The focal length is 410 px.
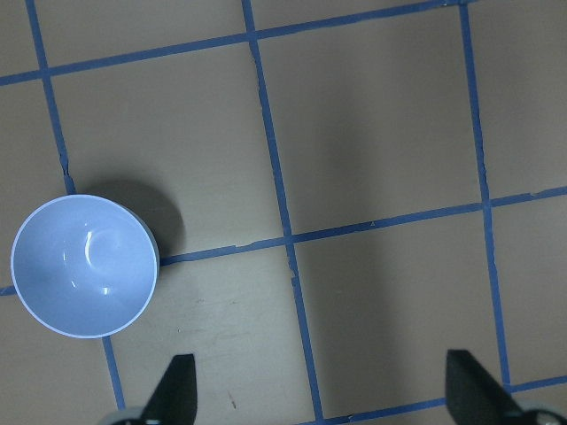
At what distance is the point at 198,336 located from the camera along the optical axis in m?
0.51

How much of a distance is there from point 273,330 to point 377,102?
0.30 metres

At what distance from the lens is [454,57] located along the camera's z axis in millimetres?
478

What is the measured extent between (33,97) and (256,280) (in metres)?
0.34

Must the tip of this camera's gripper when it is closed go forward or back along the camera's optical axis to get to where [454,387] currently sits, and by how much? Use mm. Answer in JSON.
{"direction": "back", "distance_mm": 23}

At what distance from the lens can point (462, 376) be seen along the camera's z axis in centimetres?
13.2

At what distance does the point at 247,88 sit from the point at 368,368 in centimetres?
37.2

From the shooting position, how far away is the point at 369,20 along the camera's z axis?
47.2 centimetres

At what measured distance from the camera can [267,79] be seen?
18.77 inches

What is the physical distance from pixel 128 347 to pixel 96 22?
386 mm

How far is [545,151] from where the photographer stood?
0.49 m

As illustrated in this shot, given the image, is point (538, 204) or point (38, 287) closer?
point (38, 287)

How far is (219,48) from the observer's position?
47.3 cm

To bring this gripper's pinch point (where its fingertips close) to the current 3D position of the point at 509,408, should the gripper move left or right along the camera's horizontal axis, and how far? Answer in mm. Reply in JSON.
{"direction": "right", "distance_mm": 48}

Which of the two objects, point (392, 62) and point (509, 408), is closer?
point (509, 408)

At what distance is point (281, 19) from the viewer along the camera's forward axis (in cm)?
47.1

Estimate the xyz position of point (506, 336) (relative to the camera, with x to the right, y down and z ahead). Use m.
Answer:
(0.276, 0.153, 0.513)

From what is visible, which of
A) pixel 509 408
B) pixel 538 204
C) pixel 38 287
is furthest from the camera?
pixel 538 204

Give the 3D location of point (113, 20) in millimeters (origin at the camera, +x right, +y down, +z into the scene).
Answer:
(-196, -221, 468)

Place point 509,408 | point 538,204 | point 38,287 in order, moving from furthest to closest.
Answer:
point 538,204 > point 38,287 > point 509,408

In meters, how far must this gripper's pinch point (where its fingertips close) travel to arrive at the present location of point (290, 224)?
0.34

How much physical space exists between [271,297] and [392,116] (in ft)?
0.85

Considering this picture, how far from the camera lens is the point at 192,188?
488 millimetres

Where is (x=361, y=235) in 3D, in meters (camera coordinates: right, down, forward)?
(0.091, 0.025, 0.497)

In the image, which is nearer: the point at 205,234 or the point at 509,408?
the point at 509,408

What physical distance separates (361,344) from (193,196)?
276mm

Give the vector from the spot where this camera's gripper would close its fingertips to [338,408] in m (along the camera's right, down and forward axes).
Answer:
(0.054, 0.188, 0.358)
